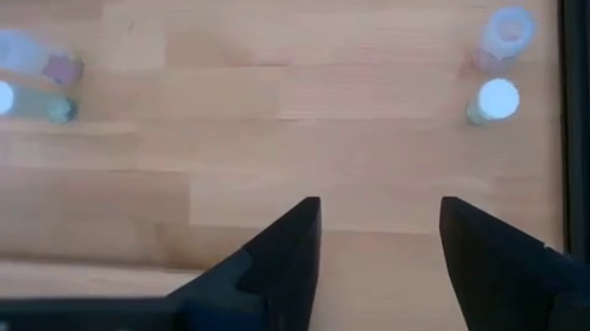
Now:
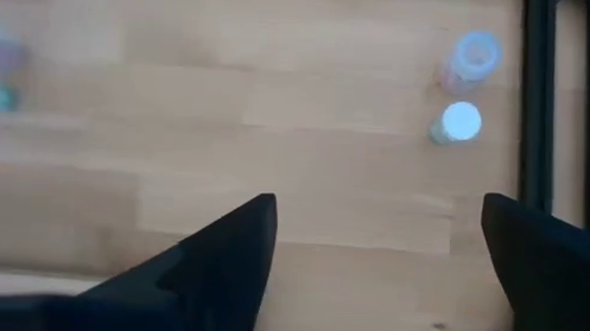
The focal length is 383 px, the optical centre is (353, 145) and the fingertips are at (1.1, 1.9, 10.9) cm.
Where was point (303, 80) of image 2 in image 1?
[335, 71]
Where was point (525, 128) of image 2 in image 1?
[566, 102]
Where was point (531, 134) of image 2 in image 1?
[573, 108]
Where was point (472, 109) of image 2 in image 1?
[508, 86]
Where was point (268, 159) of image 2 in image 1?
[306, 152]
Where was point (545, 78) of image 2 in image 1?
[585, 49]
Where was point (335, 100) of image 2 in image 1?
[367, 89]
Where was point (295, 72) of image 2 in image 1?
[326, 65]
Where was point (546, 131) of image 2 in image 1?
out of view
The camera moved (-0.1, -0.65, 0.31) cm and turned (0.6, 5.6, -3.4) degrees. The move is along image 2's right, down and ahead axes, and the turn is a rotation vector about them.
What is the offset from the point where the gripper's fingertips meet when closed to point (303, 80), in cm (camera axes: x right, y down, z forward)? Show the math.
Same point in image 1: (335, 71)
Lens distortion: small
Without the rotation = (335, 71) rotated by (-0.6, -5.6, 3.4) degrees = (302, 72)
Shift in y = 72 - 80 = -8 px, too small to triangulate
Depth: about 32.8 cm
Right of the camera = (x - centre x) * depth / focal length = (303 - 353) * 32.8 / 383 = -4.3 cm
Down from the camera = (y - centre y) * depth / focal length = (80 - 145) * 32.8 / 383 = -5.6 cm
From the fingertips = (right, down, depth) - fingertips = (-4.3, -5.6, 32.8) - (1.1, 1.9, 10.9) = (-5.4, -7.5, 21.9) cm
Between the fingers? no
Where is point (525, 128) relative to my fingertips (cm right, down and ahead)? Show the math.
Same point in image 1: (566, 102)
Lens distortion: small
Without the rotation = (566, 102) rotated by (-0.6, -5.6, 3.4) degrees = (521, 119)
Shift in y = 119 - 128 = -9 px, too small to triangulate
Depth: about 30.8 cm
Right of the camera = (x - centre x) * depth / focal length = (525 - 353) * 30.8 / 383 = 13.8 cm
Down from the camera = (y - centre y) * depth / focal length = (128 - 145) * 30.8 / 383 = -1.4 cm
From the fingertips = (right, down, depth) - fingertips = (13.8, -1.4, 30.8) - (1.1, 1.9, 10.9) = (12.7, -3.3, 19.9) cm
Between the fingers? no
